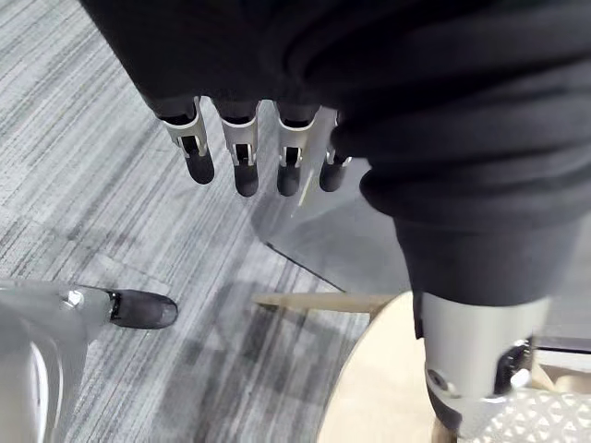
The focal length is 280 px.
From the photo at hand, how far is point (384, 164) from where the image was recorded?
5.9 cm

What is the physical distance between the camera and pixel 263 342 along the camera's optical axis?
24.27 inches

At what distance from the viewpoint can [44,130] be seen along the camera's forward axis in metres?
0.534

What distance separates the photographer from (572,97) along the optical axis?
0.133ft

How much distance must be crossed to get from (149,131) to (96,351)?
44.3cm

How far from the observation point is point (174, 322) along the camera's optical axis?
549 mm

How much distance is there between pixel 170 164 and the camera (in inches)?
24.03

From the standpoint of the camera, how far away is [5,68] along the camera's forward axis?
1.731ft

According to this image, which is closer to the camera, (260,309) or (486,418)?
(486,418)

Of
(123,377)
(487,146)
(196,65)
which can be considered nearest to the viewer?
(487,146)

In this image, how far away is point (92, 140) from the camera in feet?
1.843

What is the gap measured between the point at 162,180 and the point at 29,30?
1.329 feet

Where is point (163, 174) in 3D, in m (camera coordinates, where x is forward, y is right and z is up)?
(0.600, -0.297, 0.117)

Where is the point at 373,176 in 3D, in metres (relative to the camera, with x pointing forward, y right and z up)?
(0.063, 0.016, 0.012)

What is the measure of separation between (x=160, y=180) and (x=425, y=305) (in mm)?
633

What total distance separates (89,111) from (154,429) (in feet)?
2.068

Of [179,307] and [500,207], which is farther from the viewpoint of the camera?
[179,307]

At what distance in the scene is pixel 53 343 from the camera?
180mm

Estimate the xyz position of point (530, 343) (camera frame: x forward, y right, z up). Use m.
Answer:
(0.067, 0.055, -0.027)

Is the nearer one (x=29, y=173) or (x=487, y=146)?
(x=487, y=146)

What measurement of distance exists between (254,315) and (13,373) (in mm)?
494

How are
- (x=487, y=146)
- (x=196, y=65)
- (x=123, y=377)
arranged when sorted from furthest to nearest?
(x=123, y=377)
(x=196, y=65)
(x=487, y=146)

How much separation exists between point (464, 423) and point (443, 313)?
40 mm
